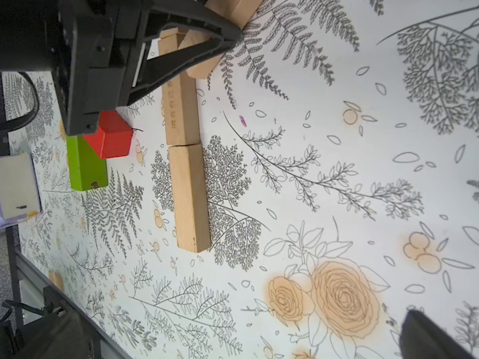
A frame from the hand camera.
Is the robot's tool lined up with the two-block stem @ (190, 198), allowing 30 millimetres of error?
No
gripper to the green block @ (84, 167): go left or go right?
Left
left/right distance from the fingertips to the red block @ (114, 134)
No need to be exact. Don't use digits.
One hundred seventeen millimetres left
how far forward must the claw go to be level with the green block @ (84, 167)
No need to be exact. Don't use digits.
Two hundred thirty-five millimetres
